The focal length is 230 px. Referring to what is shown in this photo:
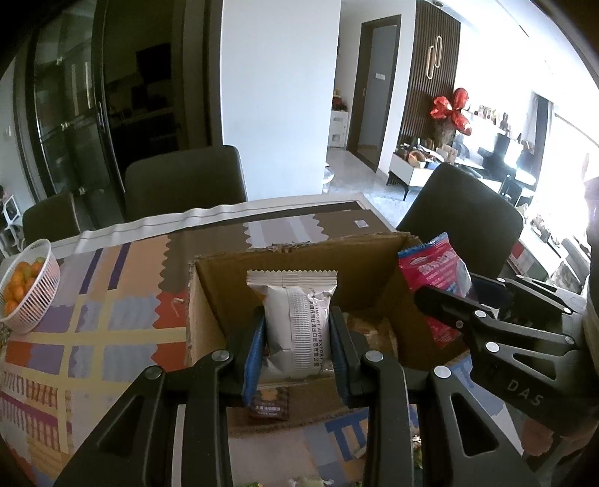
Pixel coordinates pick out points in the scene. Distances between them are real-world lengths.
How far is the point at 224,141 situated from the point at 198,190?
661 mm

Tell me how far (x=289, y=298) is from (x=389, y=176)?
2.649 metres

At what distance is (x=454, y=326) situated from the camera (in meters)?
0.100

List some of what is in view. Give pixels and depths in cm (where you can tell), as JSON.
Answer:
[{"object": "small dark packet", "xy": [270, 405]}, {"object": "open cardboard box", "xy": [221, 296], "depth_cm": 22.8}, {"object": "white snack packet", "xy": [296, 322], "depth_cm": 10.4}, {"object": "red packet", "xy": [434, 270], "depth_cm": 12.8}]

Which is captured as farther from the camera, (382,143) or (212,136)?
(382,143)

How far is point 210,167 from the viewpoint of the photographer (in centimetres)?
58.3

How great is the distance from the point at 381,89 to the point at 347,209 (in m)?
2.973

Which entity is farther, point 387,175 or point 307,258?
point 387,175

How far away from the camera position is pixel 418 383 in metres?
0.066

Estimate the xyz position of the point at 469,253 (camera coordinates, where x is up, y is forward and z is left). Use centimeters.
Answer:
(0.3, 55.7, -52.6)

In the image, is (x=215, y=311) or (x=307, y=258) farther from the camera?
(x=215, y=311)

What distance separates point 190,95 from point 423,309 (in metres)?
1.455

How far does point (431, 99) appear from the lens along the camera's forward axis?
1729 mm

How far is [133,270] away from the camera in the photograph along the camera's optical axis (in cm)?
36.7

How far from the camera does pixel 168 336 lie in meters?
0.282

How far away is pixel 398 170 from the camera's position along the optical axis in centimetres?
214.6

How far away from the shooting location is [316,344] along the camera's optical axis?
101mm

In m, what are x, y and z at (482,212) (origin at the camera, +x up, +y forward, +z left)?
(0.125, 0.516, -0.556)
